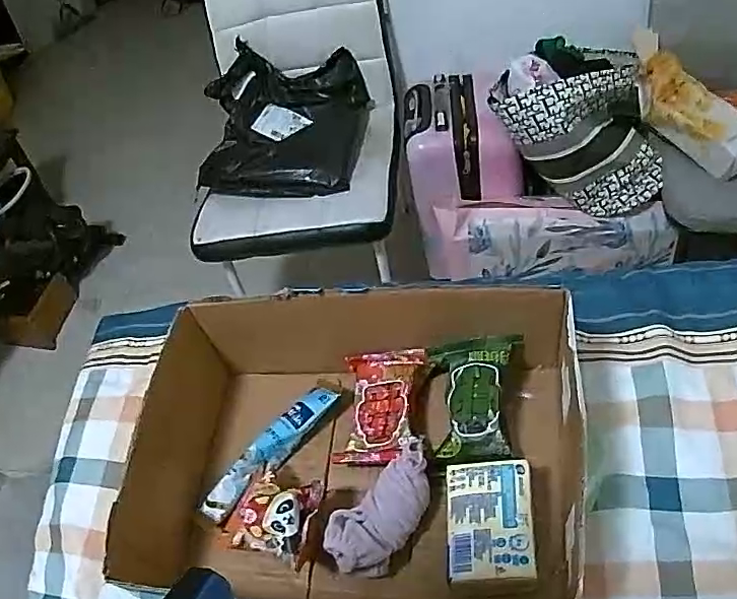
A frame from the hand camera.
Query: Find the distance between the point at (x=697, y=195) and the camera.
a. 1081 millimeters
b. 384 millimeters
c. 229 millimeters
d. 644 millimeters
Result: a.
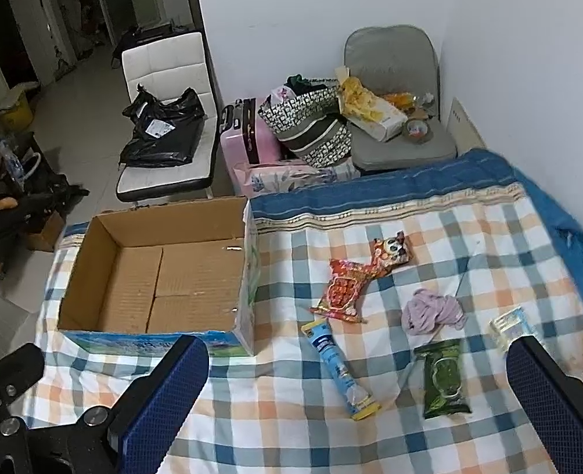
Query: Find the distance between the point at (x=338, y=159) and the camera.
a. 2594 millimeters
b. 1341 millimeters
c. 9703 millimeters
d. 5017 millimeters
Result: b.
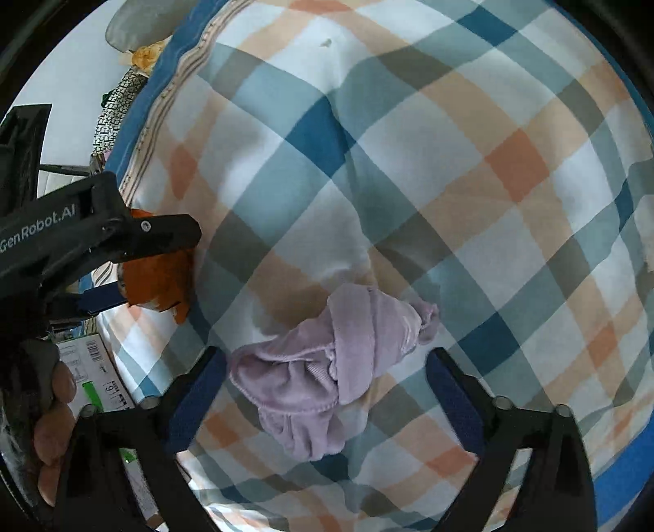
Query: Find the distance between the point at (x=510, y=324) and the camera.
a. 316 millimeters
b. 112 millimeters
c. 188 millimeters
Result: b.
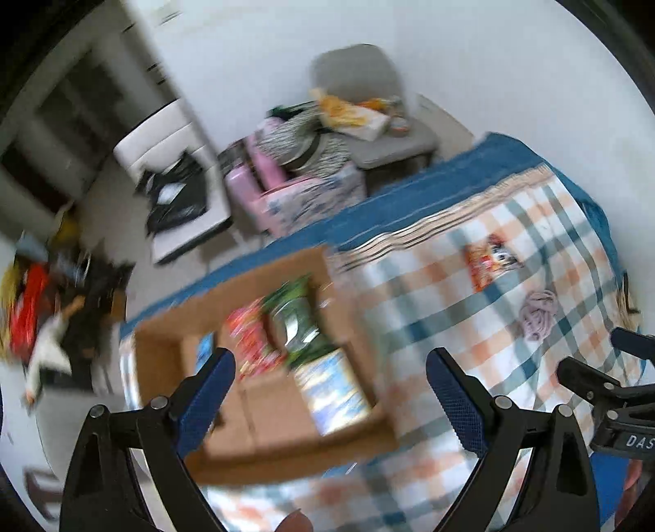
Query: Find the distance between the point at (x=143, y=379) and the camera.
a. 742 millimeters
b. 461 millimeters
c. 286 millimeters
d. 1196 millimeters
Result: c.
